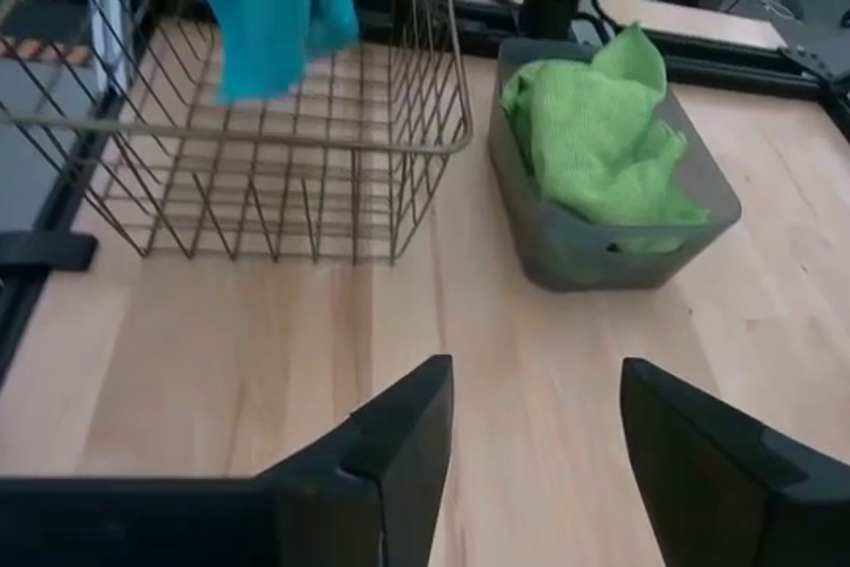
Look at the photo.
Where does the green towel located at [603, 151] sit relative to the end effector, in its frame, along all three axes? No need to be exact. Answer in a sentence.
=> I'd say 6 cm right, 2 cm up and 26 cm forward.
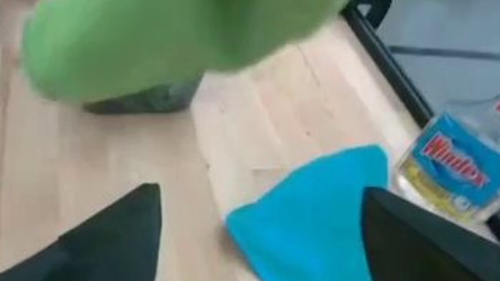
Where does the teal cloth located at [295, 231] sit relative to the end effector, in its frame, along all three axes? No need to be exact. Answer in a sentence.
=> I'd say 5 cm right, 17 cm down and 24 cm forward.
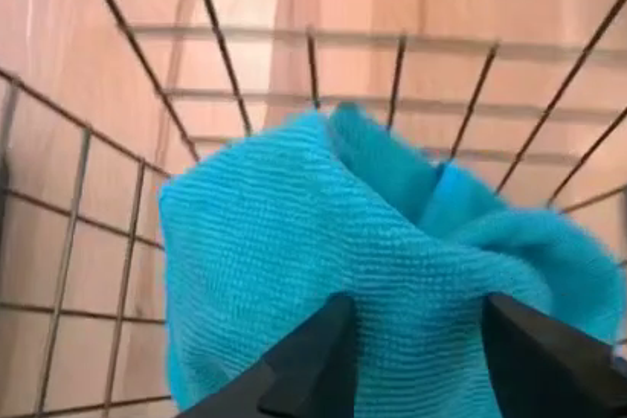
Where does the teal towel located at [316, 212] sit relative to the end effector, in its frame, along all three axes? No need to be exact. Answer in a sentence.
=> I'd say 2 cm left, 2 cm up and 1 cm forward.
